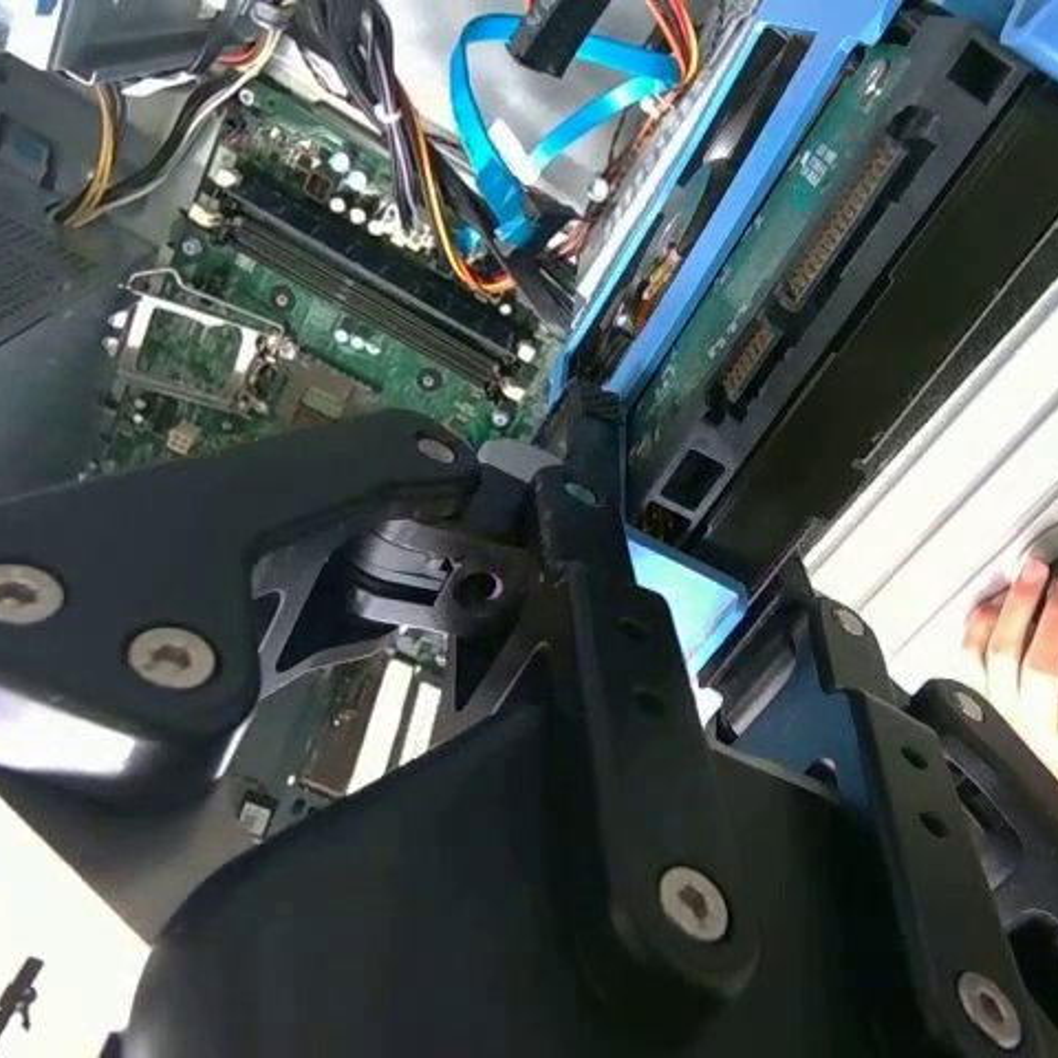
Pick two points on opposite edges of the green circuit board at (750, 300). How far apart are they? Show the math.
Real size ~ 6.2 cm
Endpoints: (651, 457), (907, 56)
Size in the image = sqrt((907 - 651)**2 + (457 - 56)**2) = 476 px
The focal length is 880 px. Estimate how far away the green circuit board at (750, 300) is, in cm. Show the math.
Depth = focal length * real size / size in the image = 880 * 6.2 / 476 = 11.5 cm
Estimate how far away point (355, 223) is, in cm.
36.9
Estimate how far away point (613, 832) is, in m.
0.07
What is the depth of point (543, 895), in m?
0.07
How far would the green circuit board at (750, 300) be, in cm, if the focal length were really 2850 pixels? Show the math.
Depth = focal length * real size / size in the image = 2850 * 6.2 / 476 = 37.1 cm
